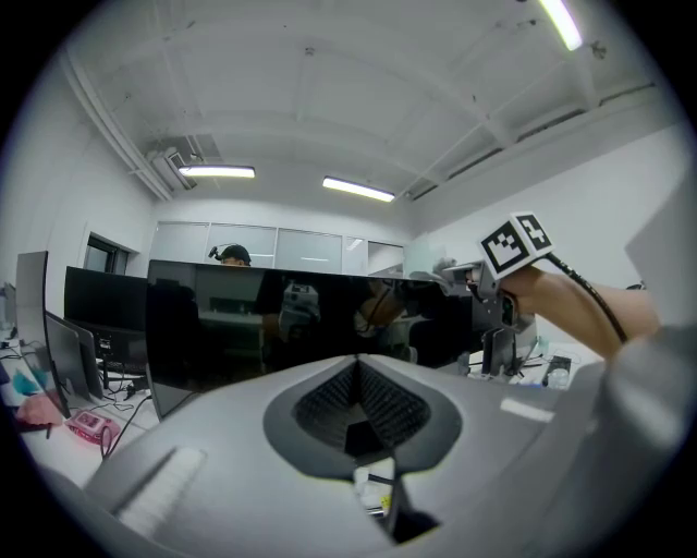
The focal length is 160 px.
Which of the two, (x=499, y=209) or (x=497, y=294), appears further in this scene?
(x=499, y=209)

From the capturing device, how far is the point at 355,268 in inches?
119.21

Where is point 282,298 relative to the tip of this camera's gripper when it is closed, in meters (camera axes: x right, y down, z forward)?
(-0.099, -0.025, 0.097)

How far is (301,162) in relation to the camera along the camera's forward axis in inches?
105.83

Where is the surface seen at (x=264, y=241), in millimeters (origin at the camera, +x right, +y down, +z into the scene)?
(-1457, -588, 2517)

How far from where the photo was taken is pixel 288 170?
9.084 feet

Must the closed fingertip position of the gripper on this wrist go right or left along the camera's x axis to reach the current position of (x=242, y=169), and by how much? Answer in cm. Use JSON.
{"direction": "left", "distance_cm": 148.0}

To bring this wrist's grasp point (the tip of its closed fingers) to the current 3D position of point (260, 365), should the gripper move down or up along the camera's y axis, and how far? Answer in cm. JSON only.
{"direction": "down", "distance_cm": 6.6}

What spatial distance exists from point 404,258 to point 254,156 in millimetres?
3631

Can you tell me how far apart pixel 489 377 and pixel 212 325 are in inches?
41.61

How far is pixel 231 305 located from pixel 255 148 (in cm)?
340.2

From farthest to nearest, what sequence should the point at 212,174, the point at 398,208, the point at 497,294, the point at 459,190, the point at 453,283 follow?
the point at 398,208, the point at 459,190, the point at 212,174, the point at 453,283, the point at 497,294

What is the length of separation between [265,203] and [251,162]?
3.215 ft

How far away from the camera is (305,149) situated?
238.6cm

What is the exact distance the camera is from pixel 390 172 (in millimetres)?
2946

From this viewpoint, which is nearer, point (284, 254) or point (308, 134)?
point (308, 134)

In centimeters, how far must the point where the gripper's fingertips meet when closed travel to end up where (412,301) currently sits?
20.1

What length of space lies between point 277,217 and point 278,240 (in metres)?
0.430

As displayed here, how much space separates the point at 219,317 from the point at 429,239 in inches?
140.87

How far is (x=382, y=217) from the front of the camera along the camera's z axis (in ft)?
11.159

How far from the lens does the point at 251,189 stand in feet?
8.242

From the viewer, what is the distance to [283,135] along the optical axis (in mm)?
1836

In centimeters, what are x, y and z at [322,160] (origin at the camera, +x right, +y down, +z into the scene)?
(-53.3, -216.7, 266.9)

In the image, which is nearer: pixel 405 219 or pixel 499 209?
pixel 499 209

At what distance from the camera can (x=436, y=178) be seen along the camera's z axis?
2.673 meters

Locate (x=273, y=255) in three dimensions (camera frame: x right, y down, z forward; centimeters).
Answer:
(-128.0, -34.7, 254.8)

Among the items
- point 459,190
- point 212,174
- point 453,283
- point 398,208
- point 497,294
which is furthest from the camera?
point 398,208
